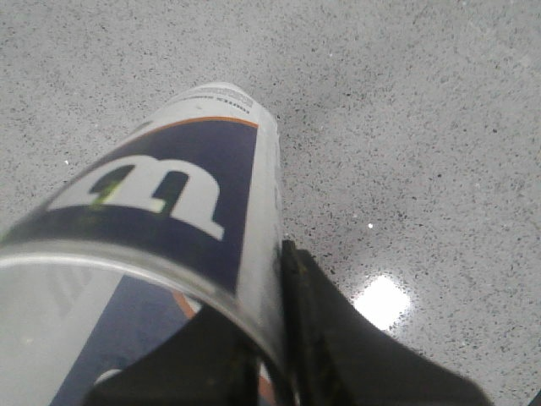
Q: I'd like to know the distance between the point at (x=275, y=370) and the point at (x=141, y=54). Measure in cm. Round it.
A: About 33 cm.
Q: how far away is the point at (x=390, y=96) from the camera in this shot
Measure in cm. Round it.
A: About 34 cm.
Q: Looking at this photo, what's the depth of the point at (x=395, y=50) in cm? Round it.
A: About 35 cm.
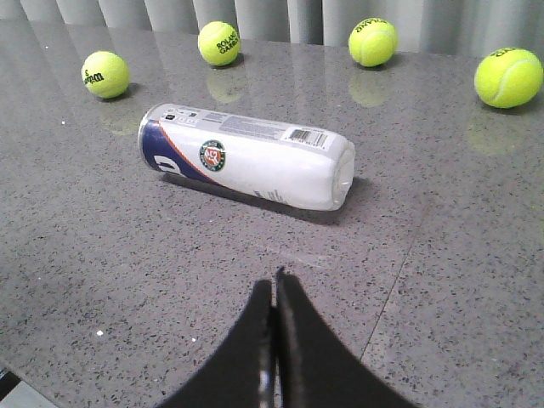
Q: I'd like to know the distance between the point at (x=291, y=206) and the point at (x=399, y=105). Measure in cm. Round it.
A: About 23 cm.
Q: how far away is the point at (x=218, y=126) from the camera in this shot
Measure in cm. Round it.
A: About 38 cm.
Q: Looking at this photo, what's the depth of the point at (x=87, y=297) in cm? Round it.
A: About 34 cm.
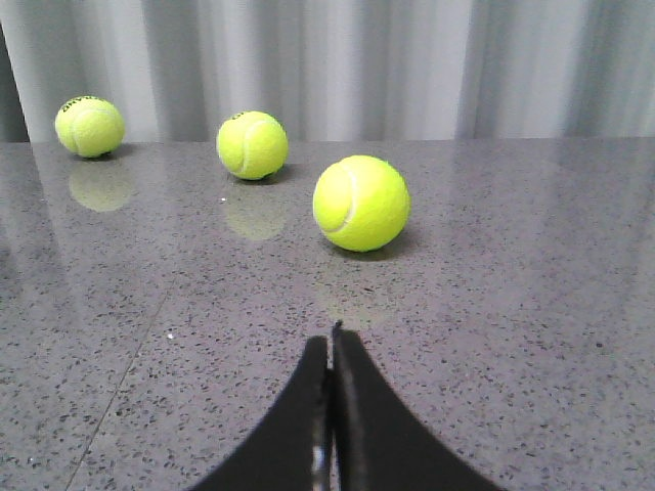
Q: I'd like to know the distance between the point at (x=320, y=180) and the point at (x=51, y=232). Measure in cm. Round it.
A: About 21 cm.
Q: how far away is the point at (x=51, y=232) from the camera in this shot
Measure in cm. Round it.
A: About 39 cm.
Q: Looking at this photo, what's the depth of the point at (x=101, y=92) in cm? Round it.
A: About 62 cm.
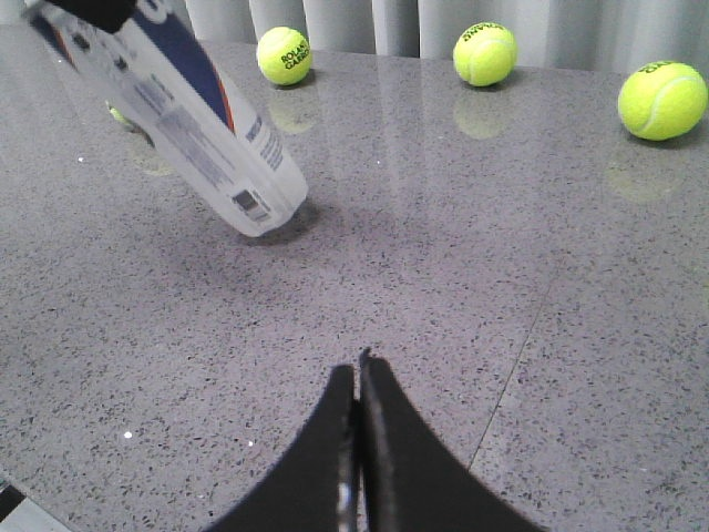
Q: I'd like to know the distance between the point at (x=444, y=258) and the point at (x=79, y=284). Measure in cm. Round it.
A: About 28 cm.
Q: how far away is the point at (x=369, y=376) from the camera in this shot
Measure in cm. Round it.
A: About 10 cm.
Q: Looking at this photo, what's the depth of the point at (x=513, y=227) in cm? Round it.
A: About 41 cm.
